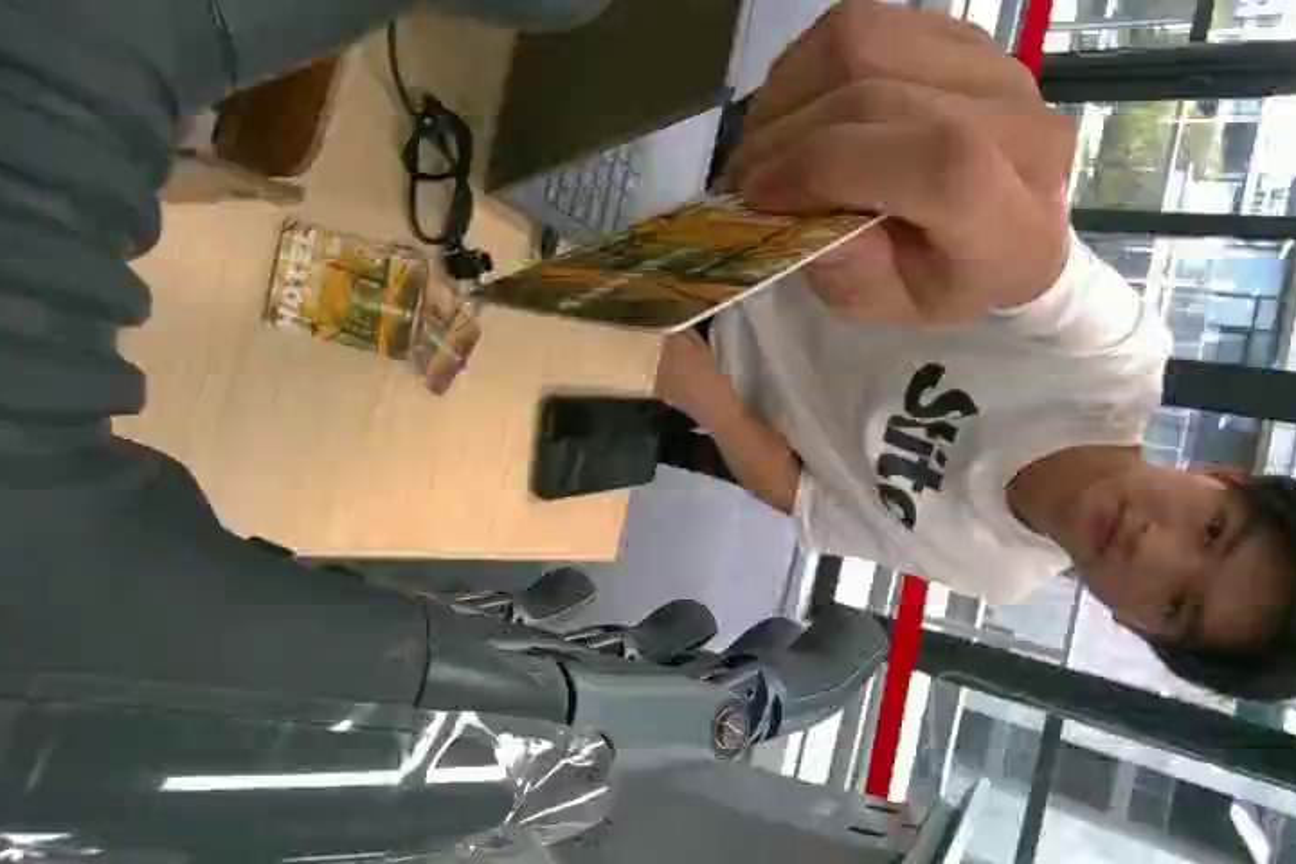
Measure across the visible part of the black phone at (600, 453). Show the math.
Physical size ~ 7.7 cm
Edges: (600, 396), (600, 490)
Apparent size = 490 - 396 = 94 px
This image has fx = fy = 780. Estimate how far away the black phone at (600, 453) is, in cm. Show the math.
Distance from the camera = focal length * physical size / apparent size = 780 * 7.7 / 94 = 63.9 cm
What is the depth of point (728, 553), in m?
2.985
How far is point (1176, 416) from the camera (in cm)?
293.1
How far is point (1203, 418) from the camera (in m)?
2.888
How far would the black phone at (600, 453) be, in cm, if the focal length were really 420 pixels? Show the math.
Distance from the camera = focal length * physical size / apparent size = 420 * 7.7 / 94 = 34.4 cm
